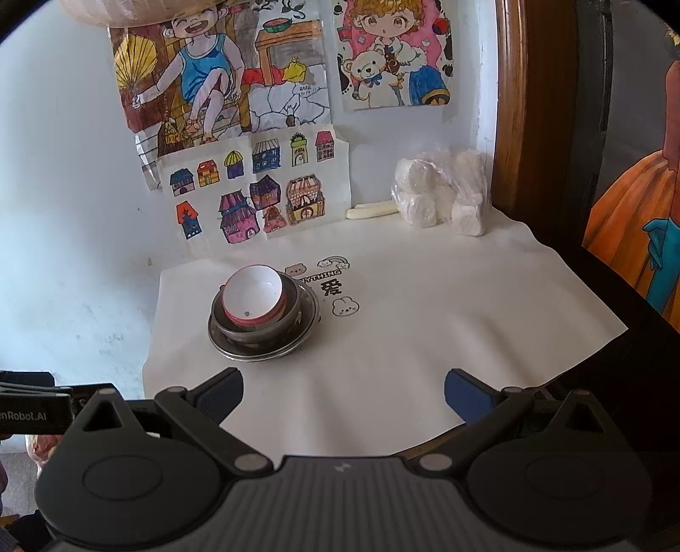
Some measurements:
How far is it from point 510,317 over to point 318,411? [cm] Somewhere around 31.1 centimetres.
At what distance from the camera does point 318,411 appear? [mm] Roughly 353 millimetres.
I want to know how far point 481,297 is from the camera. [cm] Point 481,297 sits about 47.4 centimetres away.
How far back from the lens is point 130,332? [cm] Somewhere near 66.8 centimetres.
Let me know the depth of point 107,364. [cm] 69.4 centimetres.
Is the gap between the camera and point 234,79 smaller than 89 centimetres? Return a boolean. True
